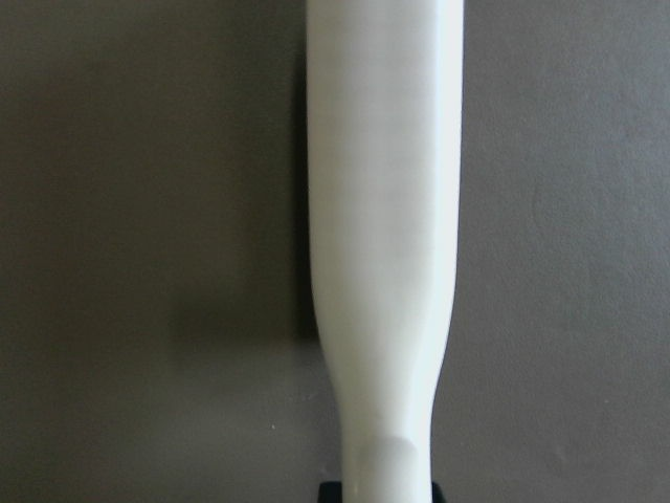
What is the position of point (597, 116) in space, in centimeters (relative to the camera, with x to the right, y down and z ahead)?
(9.6, -4.9, 17.7)

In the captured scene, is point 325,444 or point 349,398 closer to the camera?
point 349,398

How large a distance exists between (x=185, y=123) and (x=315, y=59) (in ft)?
0.211

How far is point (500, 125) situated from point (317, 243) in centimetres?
8.8

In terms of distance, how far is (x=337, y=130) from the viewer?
13.5 cm

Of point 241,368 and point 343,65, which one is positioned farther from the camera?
point 241,368

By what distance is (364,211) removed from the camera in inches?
5.18

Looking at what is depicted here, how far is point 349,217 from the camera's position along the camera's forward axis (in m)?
0.133

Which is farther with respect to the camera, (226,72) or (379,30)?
(226,72)

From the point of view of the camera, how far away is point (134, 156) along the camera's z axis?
0.590 ft

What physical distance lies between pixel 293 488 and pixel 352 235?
113 millimetres

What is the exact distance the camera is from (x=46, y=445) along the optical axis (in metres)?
0.187

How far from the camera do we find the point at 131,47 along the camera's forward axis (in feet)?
0.581

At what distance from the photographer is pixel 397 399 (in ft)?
0.418

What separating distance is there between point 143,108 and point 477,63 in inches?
4.87

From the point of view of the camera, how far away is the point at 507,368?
184 millimetres

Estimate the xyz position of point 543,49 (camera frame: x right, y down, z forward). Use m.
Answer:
(0.076, -0.073, 0.176)

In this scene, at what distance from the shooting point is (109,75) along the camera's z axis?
0.178m

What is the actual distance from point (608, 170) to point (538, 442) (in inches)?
4.18

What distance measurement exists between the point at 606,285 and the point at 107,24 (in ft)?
0.684

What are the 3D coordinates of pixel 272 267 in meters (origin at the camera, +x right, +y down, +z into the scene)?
(-0.024, 0.007, 0.182)
